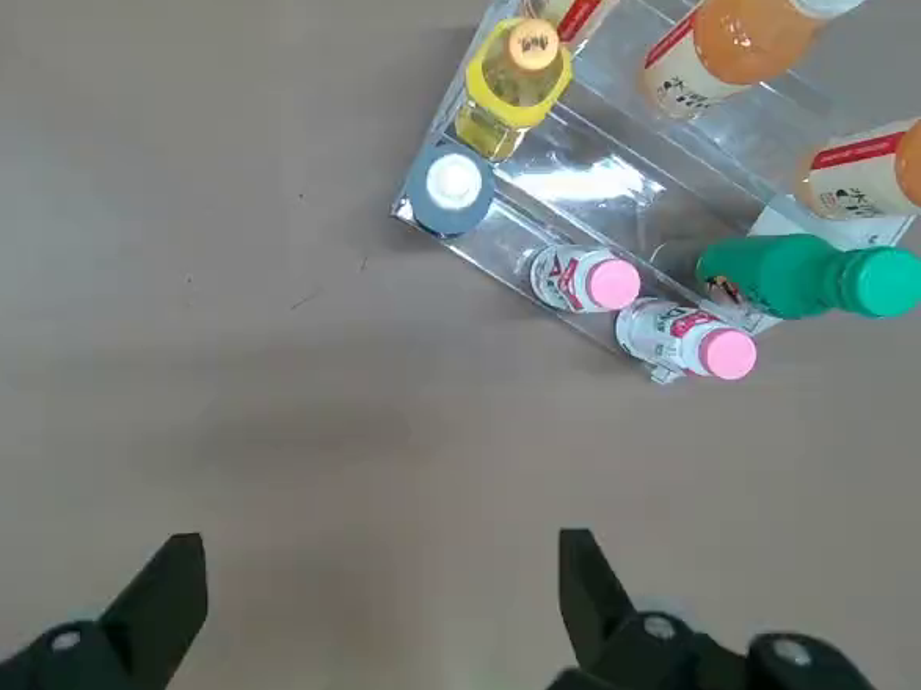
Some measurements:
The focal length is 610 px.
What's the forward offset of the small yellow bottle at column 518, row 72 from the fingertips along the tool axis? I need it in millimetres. 216 millimetres
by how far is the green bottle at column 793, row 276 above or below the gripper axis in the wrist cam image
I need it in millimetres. 55 millimetres up
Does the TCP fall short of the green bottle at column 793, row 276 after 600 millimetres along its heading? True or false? False
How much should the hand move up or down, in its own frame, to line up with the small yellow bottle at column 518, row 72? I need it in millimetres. 175 millimetres up
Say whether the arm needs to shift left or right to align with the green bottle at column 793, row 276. Right
